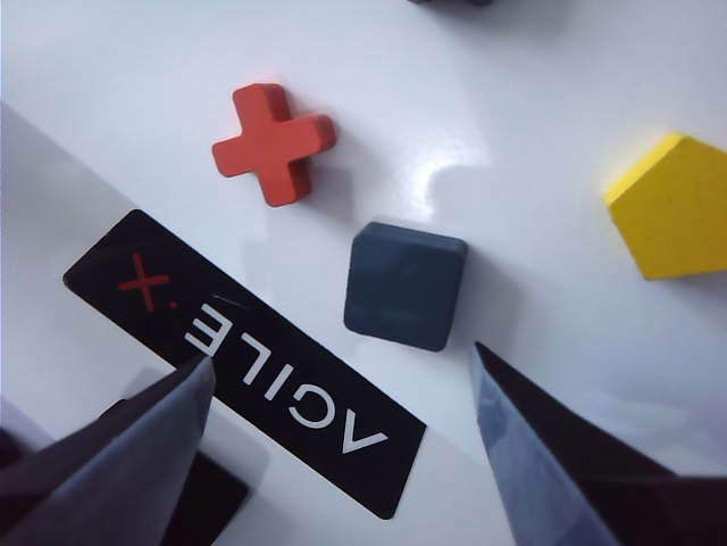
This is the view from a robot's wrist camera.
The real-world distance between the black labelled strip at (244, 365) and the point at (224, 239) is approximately 8.4cm.
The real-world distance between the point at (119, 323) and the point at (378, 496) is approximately 14.7cm.
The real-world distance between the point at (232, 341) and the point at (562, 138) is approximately 16.3cm.
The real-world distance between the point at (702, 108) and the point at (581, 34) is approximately 3.4cm.
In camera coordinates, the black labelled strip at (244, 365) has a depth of 23.5cm.
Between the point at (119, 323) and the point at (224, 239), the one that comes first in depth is the point at (224, 239).
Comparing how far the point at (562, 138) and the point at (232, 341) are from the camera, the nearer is the point at (562, 138).
